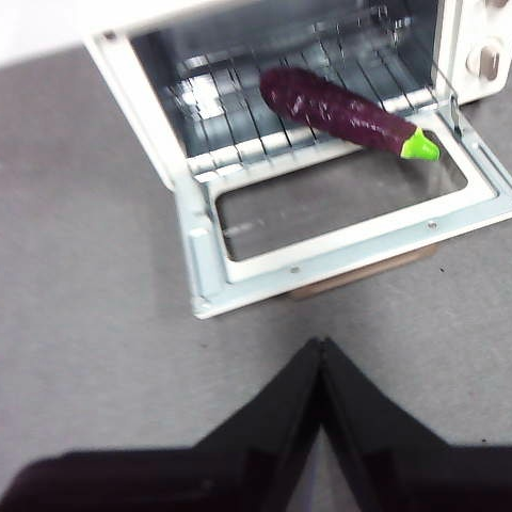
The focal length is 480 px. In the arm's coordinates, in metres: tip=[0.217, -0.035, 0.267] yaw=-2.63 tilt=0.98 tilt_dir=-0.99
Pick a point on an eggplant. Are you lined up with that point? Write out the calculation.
Eggplant: pixel (296, 93)
Spot straight below the gripper: below the picture
Offset right in the picture ≈ -0.036 m
Offset up in the picture ≈ 0.312 m
Picture right, in the arm's axes = (cos(yaw), sin(yaw)) = (cos(-2.63), sin(-2.63)) = (-0.872, -0.490)
Picture up, in the arm's axes = (-sin(yaw), cos(yaw)) = (0.490, -0.872)
Move = offset right × picture right + offset up × picture up = -0.036 × (-0.872, -0.490) + 0.312 × (0.490, -0.872) = (0.184, -0.254) m
Goal = tip + move = (0.217, -0.035) + (0.184, -0.254) = (0.401, -0.289) m
Distance to move = √(0.184² + (-0.254)²) = 0.314 m
Lined up (within 0.02 m)? 0.314 ≥ 0.02, so no
